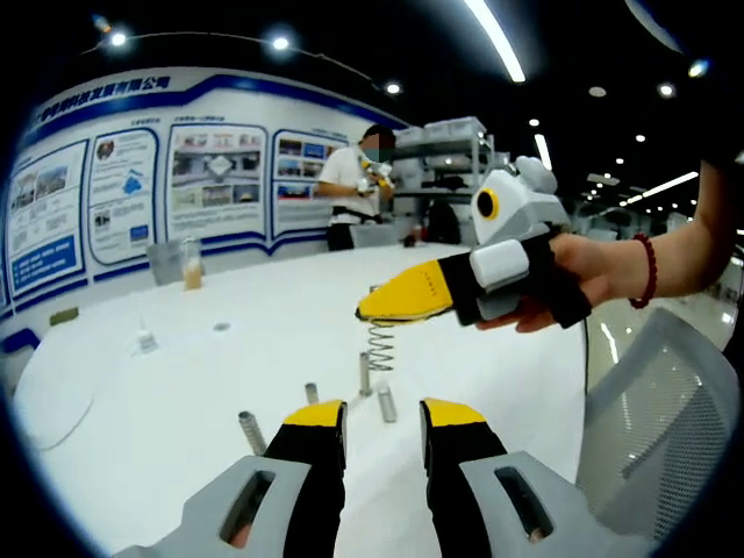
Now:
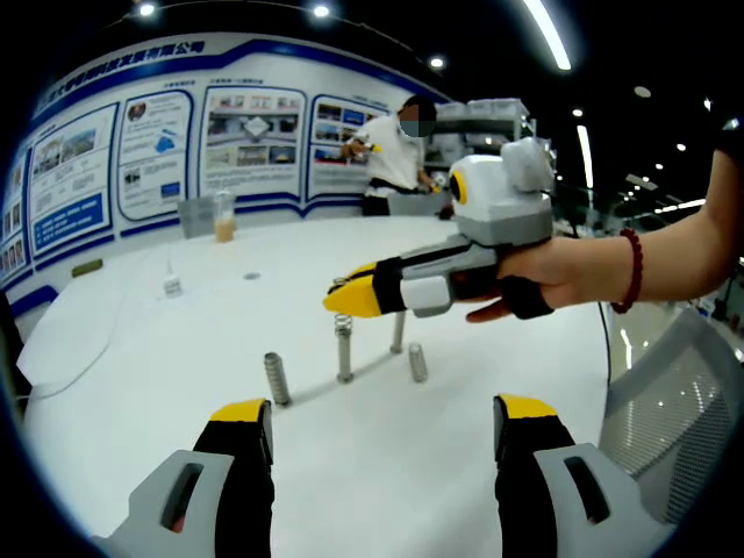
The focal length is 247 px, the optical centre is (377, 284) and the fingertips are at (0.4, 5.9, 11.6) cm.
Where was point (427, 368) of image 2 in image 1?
[396, 408]
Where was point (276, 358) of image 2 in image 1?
[249, 417]
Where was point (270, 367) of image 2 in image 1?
[245, 425]
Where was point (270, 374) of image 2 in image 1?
[246, 431]
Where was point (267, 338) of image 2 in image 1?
[242, 394]
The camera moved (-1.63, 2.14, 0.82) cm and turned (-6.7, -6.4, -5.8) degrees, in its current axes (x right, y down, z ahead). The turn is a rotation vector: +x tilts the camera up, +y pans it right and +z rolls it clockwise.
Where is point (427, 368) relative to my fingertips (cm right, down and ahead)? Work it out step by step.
Same point in image 1: (396, 408)
Lens distortion: too large to triangulate
Estimated depth ≈ 26.1 cm
Right of the camera ≈ 5.5 cm
Down from the camera ≈ 9.4 cm
Offset = (right, down, depth) − fingertips = (5.5, 9.4, 26.1) − (0.4, 5.9, 11.6) = (5.1, 3.5, 14.5) cm
Between the fingers? no
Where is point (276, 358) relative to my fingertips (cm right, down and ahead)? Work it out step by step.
Same point in image 1: (249, 417)
Lens distortion: too large to triangulate
Estimated depth ≈ 17.9 cm
Right of the camera ≈ -8.1 cm
Down from the camera ≈ 5.9 cm
Offset = (right, down, depth) − fingertips = (-8.1, 5.9, 17.9) − (0.4, 5.9, 11.6) = (-8.5, 0.0, 6.3) cm
Between the fingers? no
